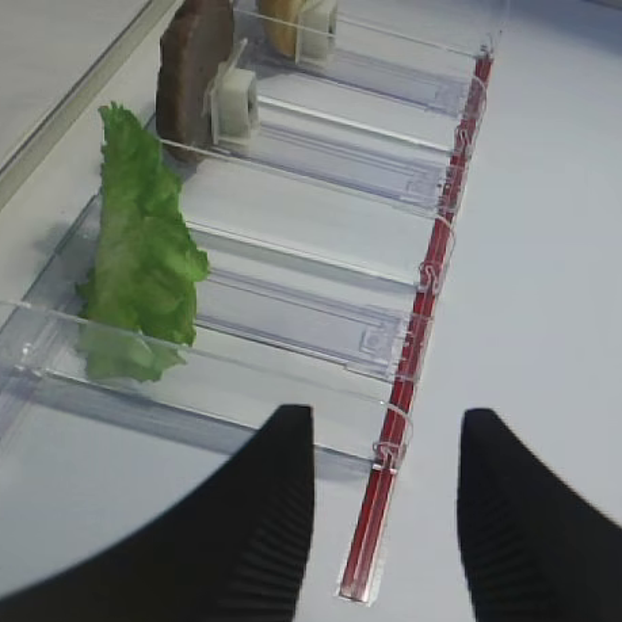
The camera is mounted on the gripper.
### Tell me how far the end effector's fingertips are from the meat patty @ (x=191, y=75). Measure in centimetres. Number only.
26.8

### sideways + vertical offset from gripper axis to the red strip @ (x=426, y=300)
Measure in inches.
right: 0.7, down: 2.4

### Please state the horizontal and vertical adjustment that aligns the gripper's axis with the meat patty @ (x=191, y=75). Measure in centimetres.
left: 9.9, up: 5.3

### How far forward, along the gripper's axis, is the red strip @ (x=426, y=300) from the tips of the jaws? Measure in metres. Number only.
0.227

